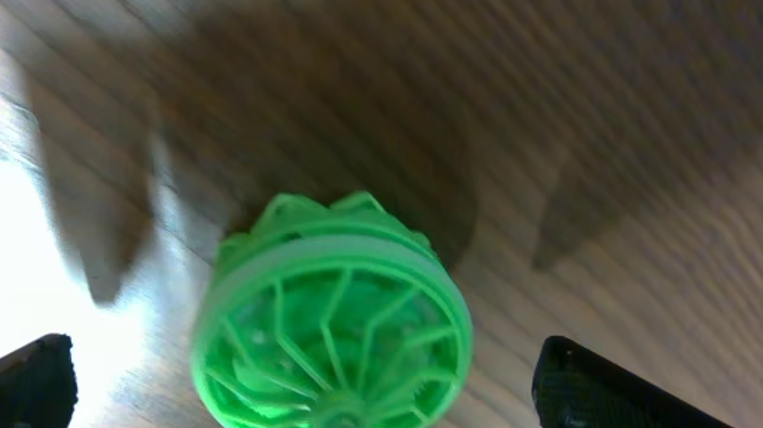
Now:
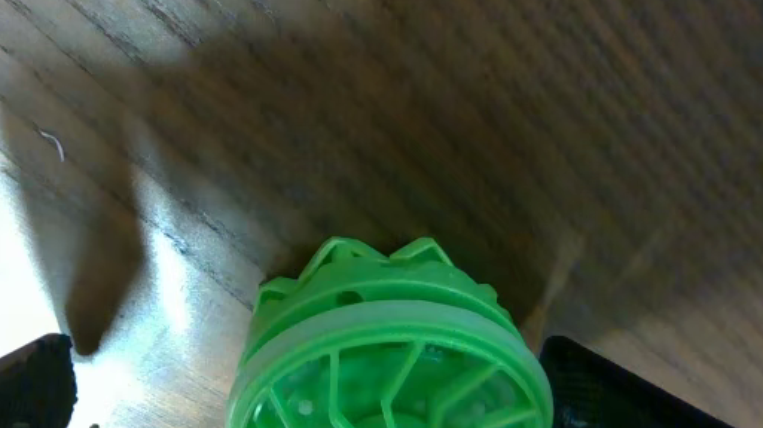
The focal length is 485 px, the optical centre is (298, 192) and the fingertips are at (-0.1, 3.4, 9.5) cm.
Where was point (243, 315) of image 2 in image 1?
[205, 272]
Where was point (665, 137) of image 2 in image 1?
[558, 95]
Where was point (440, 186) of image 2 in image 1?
[371, 144]
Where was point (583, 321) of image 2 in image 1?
[507, 264]
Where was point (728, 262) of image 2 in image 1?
[625, 207]
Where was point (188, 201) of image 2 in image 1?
[152, 166]
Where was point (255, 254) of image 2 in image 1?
[212, 214]
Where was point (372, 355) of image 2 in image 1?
[313, 287]
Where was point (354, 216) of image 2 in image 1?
[298, 175]
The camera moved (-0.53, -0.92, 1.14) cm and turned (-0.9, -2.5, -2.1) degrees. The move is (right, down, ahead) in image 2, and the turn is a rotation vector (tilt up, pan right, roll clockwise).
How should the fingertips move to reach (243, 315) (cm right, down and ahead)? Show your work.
In image 1: (205, 272)
Lens distortion: small
Without the rotation = (205, 272) rotated by (0.9, 2.5, 2.1) degrees = (224, 261)
Parallax in y = 261 - 315 = -54 px
Pixels from centre = 261 - 192 = 69 px
Depth = (focal length * move down - pixels from centre * move ahead) / parallax = (485 * (-0.92) - 69 * 1.14) / (-54) = (-446.2 - 78.66) / (-54) = -524.86 / (-54) = 9.7 cm
Right of the camera = (x - centre x) * depth / focal length = (243 - 298) * 9.7 / 485 = -1.1 cm
Down from the camera = (y - centre y) * depth / focal length = (315 - 192) * 9.7 / 485 = 2.5 cm
Offset = (right, down, depth) - fingertips = (-1.1, 2.5, 9.7) - (-0.1, 3.4, 9.5) = (-1.0, -0.9, 0.2) cm
Would the fingertips close on that exact spot? maybe
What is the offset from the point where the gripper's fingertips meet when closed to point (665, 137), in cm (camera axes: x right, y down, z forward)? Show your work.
In image 1: (558, 95)
Lens distortion: small
Without the rotation = (558, 95) rotated by (0.9, 2.5, 2.1) degrees = (590, 95)
Parallax in x = 590 - 665 = -75 px
Pixels from centre = 590 - 298 = 292 px
Depth = (focal length * move right - pixels from centre * move ahead) / parallax = (485 * (-0.53) - 292 * 1.14) / (-75) = (-257.05 - 332.88) / (-75) = -589.93 / (-75) = 7.9 cm
Right of the camera = (x - centre x) * depth / focal length = (665 - 298) * 7.9 / 485 = 6.0 cm
Down from the camera = (y - centre y) * depth / focal length = (137 - 192) * 7.9 / 485 = -0.9 cm
Offset = (right, down, depth) - fingertips = (6.0, -0.9, 7.9) - (-0.1, 3.4, 9.5) = (6.1, -4.3, -1.6) cm
Would the fingertips close on that exact spot? no
